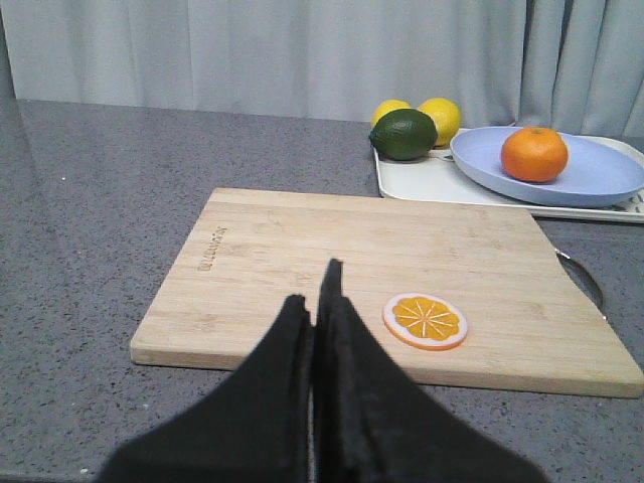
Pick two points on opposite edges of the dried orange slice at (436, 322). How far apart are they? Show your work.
Actual size ≈ 5.7 cm
Opposite edges: (383, 314), (467, 328)
Apparent size = sqrt((467 - 383)^2 + (328 - 314)^2) = 85 px
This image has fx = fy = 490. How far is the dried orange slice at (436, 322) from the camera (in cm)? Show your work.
Depth = focal length * actual size / apparent size = 490 * 5.7 / 85 = 32.9 cm
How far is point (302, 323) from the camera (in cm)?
10.8
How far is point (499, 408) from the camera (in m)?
0.308
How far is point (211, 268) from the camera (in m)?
0.394
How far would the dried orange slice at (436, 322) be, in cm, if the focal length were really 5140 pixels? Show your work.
Depth = focal length * actual size / apparent size = 5140 * 5.7 / 85 = 344.7 cm
